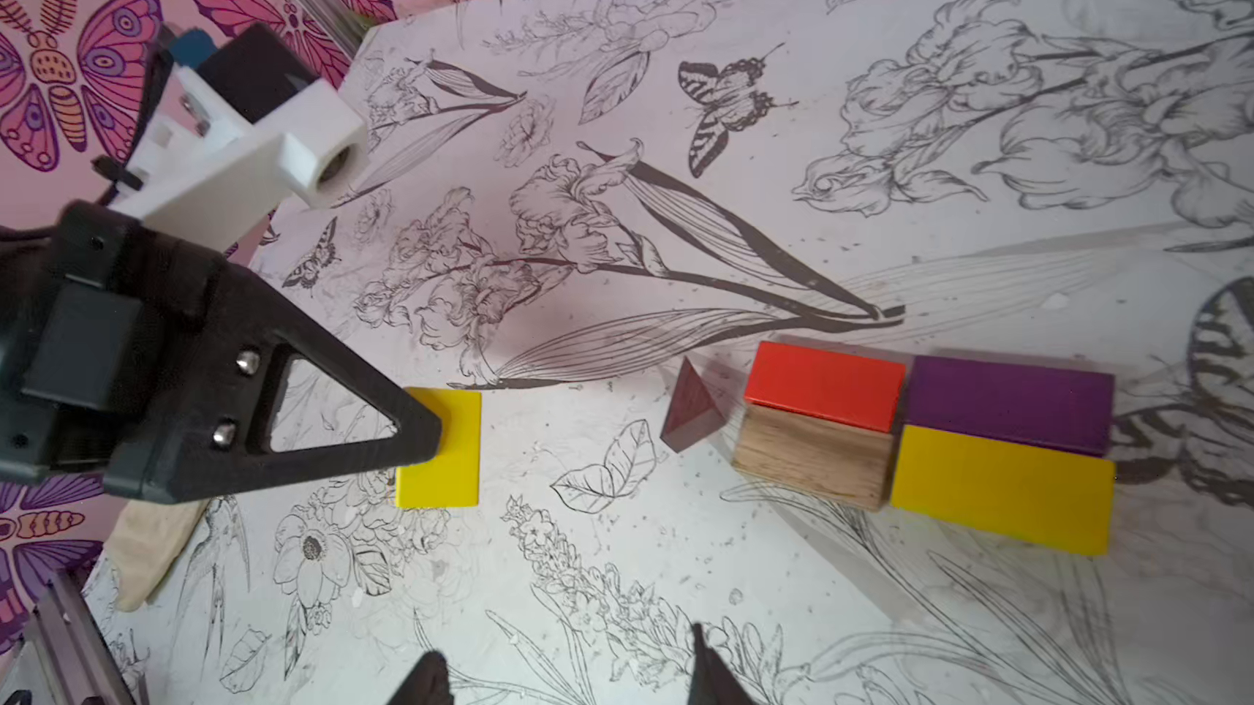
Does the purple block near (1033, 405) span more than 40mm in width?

no

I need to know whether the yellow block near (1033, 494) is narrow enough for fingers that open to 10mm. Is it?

no

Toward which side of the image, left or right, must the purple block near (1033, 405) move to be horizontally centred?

left

